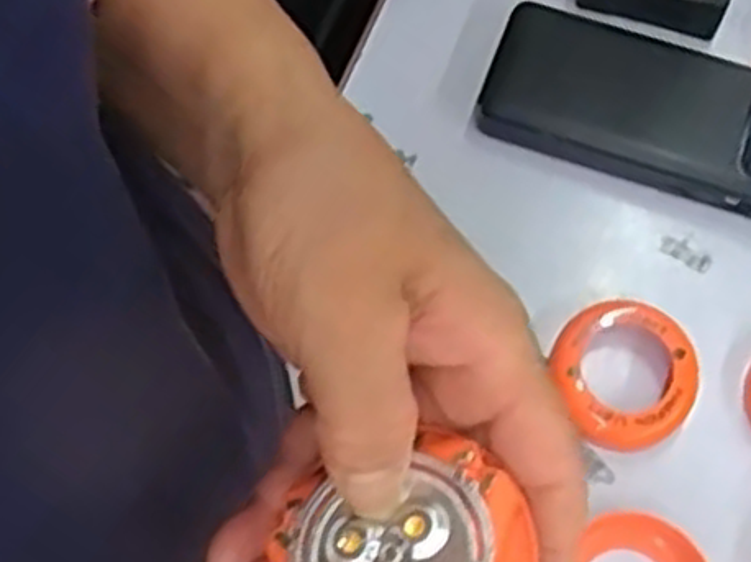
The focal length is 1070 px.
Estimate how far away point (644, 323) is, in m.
0.478
